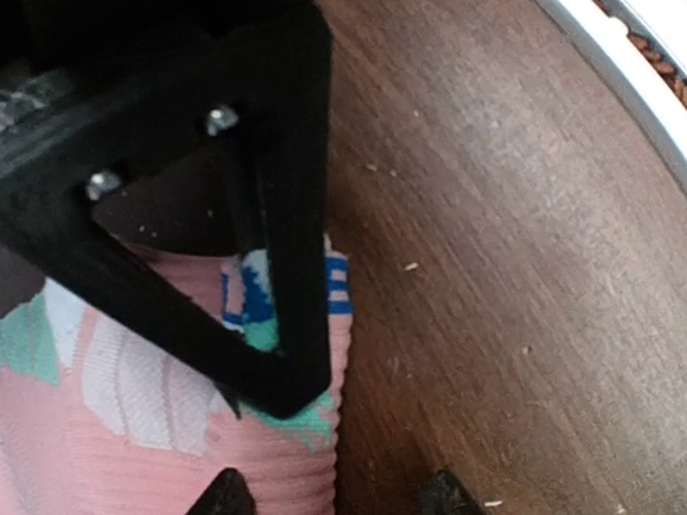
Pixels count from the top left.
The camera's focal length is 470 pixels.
Tell me if the spot at <249, 4> is nearer to the camera than 4 centimetres.
[A] Yes [B] No
B
Tell me if the spot at <192, 311> is nearer to the camera than 4 centimetres.
[A] No [B] Yes
A
Tell me if the spot at <39, 459> is nearer to the camera than 7 centimetres.
[A] No [B] Yes
A
Tell me if the spot at <409, 48> is nearer to the camera than 5 centimetres.
[A] Yes [B] No
B
Tell me if the spot at <441, 3> is nearer to the camera than 30 centimetres.
[A] Yes [B] No
A
